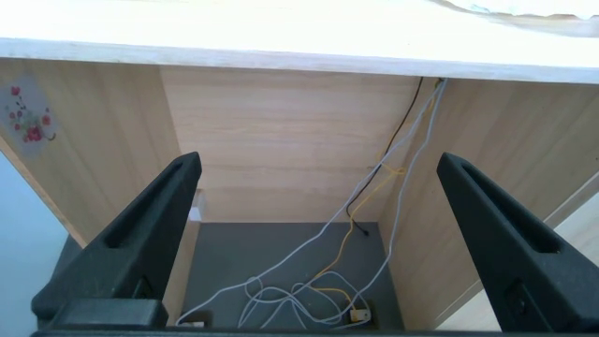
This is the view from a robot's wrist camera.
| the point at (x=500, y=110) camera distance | 638 mm |
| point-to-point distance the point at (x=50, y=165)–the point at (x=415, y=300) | 979 mm |
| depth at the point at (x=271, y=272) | 1128 mm |
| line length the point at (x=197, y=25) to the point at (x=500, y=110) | 615 mm |
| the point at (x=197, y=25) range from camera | 277 mm |
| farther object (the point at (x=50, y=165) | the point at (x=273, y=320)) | the point at (x=273, y=320) |
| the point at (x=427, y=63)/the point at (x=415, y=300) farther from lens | the point at (x=415, y=300) |
